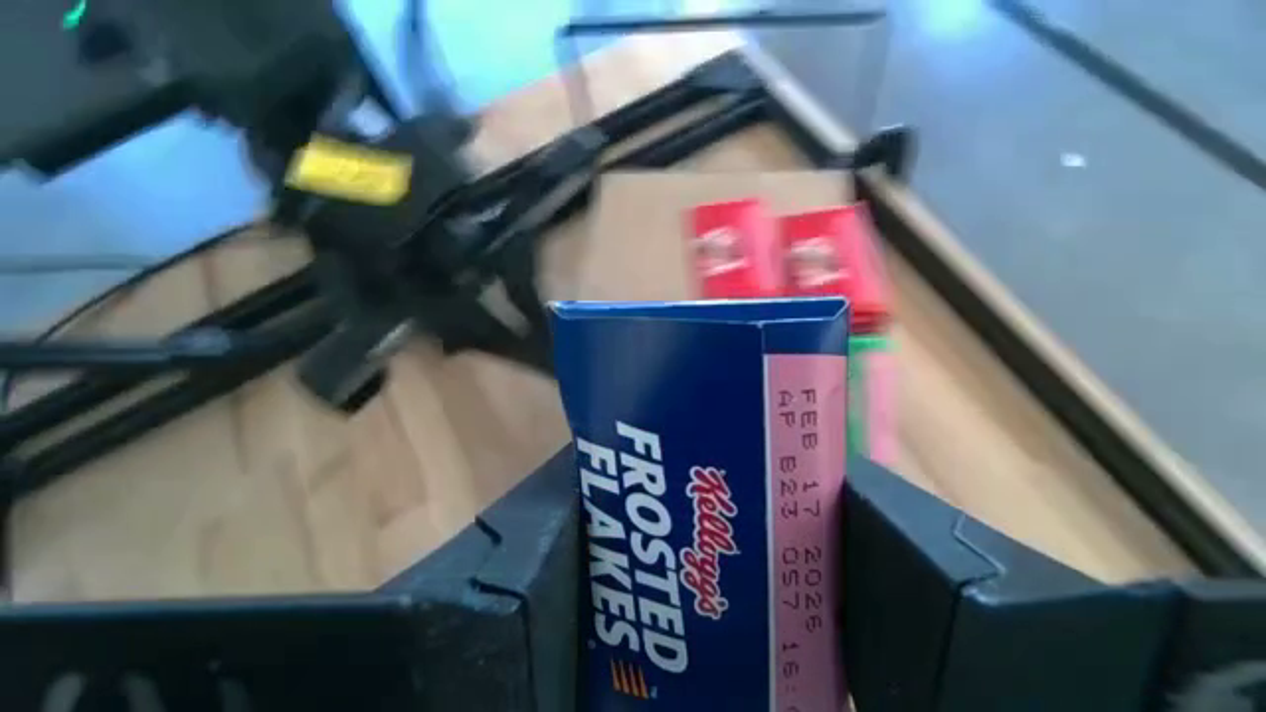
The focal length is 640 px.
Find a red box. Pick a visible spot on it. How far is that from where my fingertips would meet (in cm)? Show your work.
Where the fingertips would meet: at (706, 467), depth ~ 10.9 cm
Red box: at (736, 250), depth ~ 32.8 cm
Forward = object depth - fingertip depth = 32.8 - 10.9 = 21.9 cm
Right of the fingertips ~ 3.7 cm
Down from the fingertips ~ -7.3 cm
Total distance = sqrt(forward**2 + right**2 + down**2) = sqrt(21.9**2 + 3.7**2 + (-7.3)**2) = 23.4 cm
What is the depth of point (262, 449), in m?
0.508
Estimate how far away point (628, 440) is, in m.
0.079
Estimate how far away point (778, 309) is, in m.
0.077
